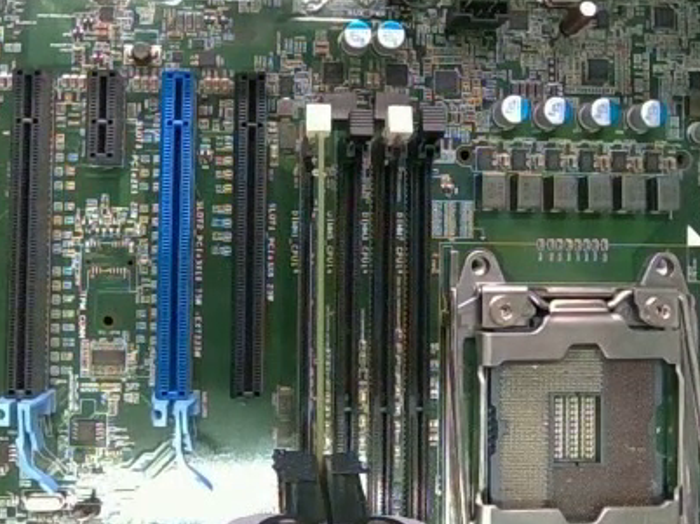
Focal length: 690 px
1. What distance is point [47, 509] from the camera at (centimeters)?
19.1 cm
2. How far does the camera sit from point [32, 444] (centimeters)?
17.9 cm
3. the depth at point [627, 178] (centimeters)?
21.0 cm
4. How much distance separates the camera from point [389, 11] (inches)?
7.9 in
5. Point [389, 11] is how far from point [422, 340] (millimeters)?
98 mm
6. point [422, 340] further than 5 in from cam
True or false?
true
